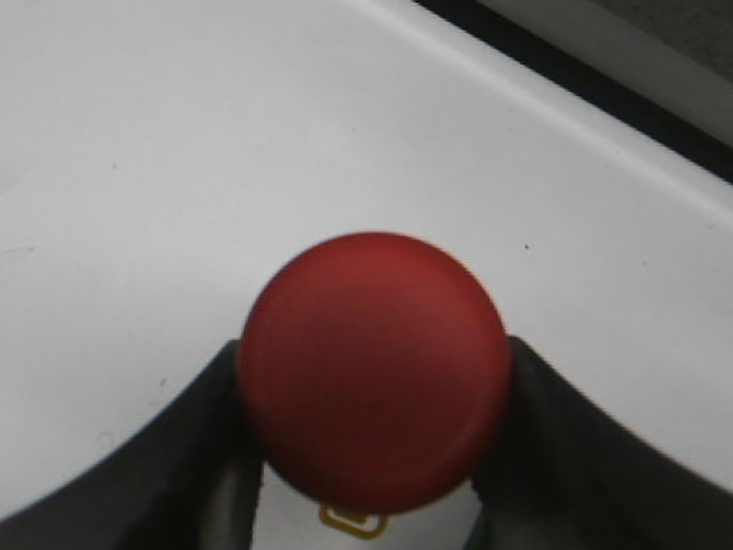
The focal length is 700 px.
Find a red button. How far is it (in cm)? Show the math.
Location: (373, 351)
Edge pixels: (310, 248), (440, 495)
Size in the image = √((440 − 310)² + (495 − 248)²) = 279 px
True size ≈ 3.9 cm
Distance = focal length × true size / size in the image = 700 × 3.9 / 279 = 9.8 cm
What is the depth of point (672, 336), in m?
0.289
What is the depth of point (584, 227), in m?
0.296
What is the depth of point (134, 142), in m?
0.272
